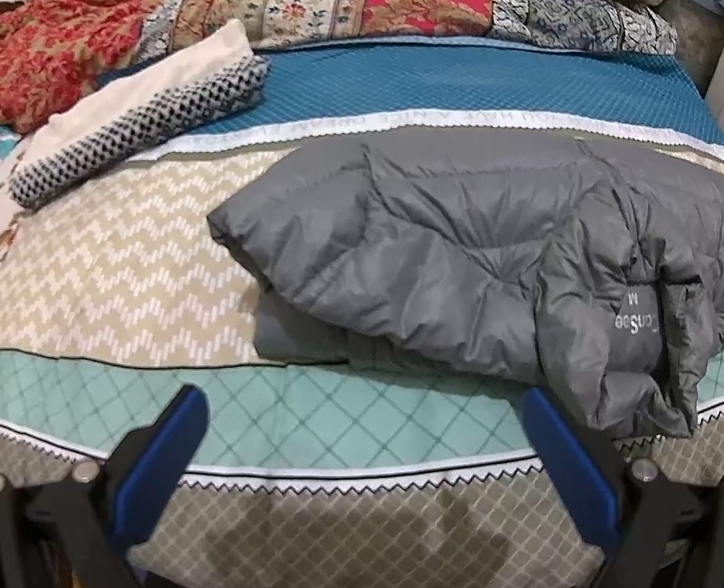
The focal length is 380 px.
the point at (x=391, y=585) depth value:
7.3 inches
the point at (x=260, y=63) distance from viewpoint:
21.2 inches
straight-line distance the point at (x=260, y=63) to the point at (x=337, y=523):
25.1 inches
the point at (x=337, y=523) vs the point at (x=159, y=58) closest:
The point at (x=337, y=523)
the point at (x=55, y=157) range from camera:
15.4 inches
